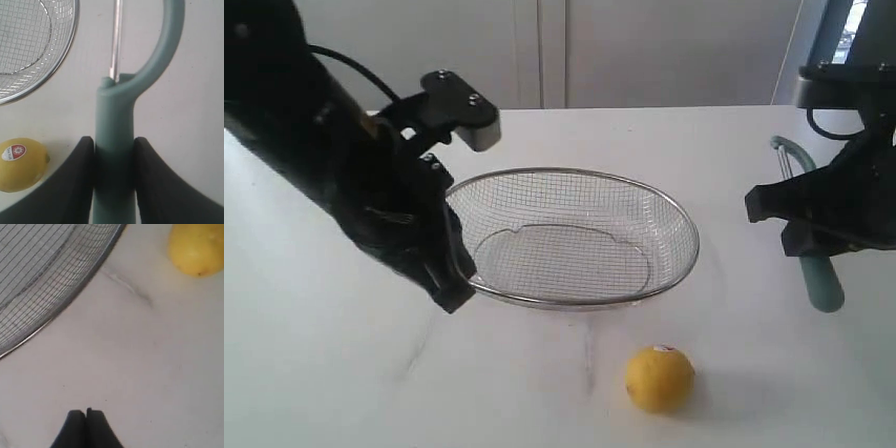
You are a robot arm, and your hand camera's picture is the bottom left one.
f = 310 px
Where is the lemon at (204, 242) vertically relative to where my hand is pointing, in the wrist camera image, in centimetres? A correction of 6.6 centimeters up.
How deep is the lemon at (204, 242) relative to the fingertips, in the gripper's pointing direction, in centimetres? 14.9 centimeters from the fingertips.
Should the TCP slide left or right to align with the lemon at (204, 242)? That's right.
